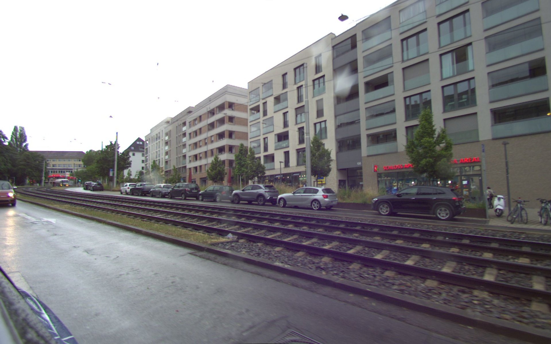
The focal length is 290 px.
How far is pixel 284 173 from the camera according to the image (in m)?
42.1

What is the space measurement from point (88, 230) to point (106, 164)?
182 feet

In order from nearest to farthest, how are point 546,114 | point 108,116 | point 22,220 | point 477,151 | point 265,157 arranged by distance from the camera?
point 22,220 < point 546,114 < point 477,151 < point 108,116 < point 265,157

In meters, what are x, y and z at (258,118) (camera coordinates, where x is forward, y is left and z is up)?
(47.71, 2.12, 8.50)

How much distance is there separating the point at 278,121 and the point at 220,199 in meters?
22.5

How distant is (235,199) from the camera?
22610mm

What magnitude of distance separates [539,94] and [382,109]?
43.9 ft

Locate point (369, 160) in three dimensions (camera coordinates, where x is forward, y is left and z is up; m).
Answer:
(30.77, -10.53, 1.16)

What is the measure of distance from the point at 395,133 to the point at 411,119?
3204 millimetres

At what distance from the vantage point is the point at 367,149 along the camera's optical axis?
102ft

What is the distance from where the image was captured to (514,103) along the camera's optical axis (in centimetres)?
2120

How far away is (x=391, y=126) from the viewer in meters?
28.9

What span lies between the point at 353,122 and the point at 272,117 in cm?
1306

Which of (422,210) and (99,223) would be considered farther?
(422,210)

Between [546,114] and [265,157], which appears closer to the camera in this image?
[546,114]

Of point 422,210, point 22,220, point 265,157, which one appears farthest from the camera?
point 265,157

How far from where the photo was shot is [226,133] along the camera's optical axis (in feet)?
187

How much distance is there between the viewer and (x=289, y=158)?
41.1 meters

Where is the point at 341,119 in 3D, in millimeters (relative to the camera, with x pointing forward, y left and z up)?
(35758, -8778, 6245)

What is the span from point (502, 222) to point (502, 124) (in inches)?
497

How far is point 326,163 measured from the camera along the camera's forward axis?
26504mm

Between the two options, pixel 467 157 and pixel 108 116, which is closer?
pixel 467 157

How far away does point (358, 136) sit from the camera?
32.3m
